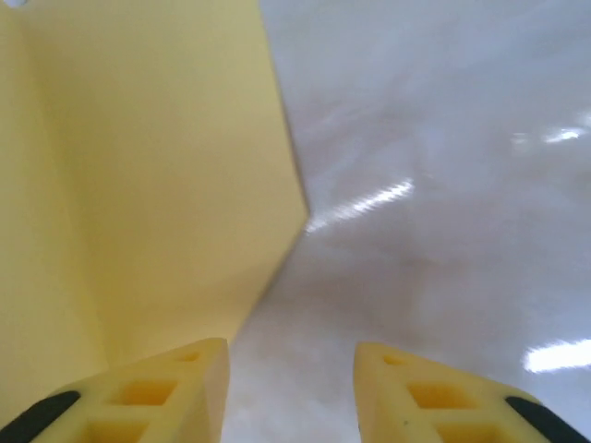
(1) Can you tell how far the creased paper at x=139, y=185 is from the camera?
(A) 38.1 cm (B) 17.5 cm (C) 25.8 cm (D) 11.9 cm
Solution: (D) 11.9 cm
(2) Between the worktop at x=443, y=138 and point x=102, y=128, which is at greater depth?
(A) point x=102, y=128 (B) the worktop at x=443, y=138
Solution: (A) point x=102, y=128
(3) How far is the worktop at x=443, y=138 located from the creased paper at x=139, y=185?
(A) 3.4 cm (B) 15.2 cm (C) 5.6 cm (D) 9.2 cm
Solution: (D) 9.2 cm
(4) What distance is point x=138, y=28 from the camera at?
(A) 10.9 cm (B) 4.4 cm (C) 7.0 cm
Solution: (A) 10.9 cm
